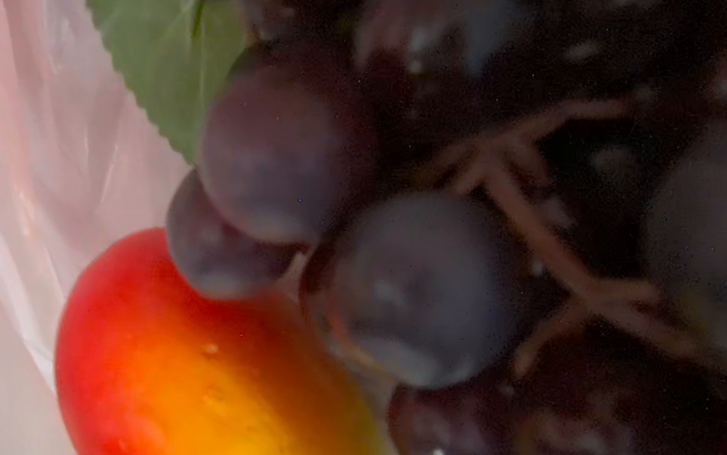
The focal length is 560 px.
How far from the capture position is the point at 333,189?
59 millimetres

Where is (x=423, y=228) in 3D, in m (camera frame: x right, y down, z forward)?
(0.005, 0.000, 0.056)

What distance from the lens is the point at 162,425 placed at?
3.37 inches

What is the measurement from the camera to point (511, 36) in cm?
5.9

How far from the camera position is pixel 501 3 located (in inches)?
2.30

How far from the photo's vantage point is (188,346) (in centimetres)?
8.8

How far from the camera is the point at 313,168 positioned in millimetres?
58

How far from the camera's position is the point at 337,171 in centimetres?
5.9

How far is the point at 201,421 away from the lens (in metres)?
0.086

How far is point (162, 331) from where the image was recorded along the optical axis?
8.7 centimetres
